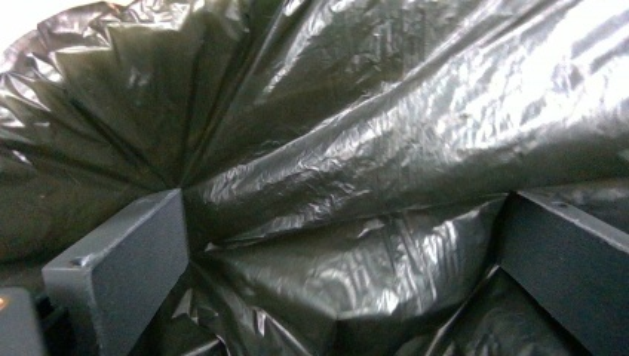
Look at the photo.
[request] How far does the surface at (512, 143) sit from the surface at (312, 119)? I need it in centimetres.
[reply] 5.6
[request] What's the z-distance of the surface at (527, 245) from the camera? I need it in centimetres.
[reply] 9.1
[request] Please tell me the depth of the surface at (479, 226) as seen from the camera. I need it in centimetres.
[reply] 9.5
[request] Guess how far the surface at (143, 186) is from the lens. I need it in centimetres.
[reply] 10.2
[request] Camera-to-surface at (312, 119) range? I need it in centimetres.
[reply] 9.8
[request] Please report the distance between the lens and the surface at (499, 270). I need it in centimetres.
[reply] 10.5
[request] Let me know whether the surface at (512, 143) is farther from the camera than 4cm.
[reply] yes
